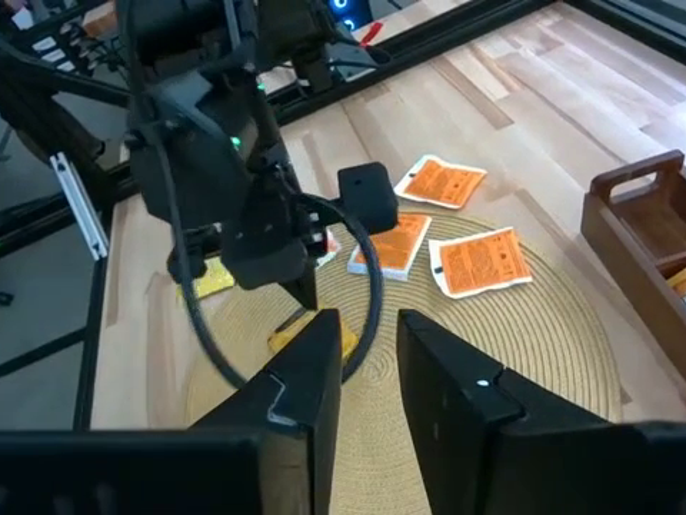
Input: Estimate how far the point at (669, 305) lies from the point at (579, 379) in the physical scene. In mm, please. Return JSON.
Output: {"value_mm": 79}
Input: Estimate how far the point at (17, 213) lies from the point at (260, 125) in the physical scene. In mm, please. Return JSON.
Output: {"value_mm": 641}
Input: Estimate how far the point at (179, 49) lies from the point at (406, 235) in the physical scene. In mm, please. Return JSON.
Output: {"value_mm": 276}
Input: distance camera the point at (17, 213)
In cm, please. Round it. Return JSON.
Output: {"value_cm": 73}
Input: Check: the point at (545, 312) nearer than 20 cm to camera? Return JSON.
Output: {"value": false}
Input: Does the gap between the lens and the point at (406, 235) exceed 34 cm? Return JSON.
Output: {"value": true}
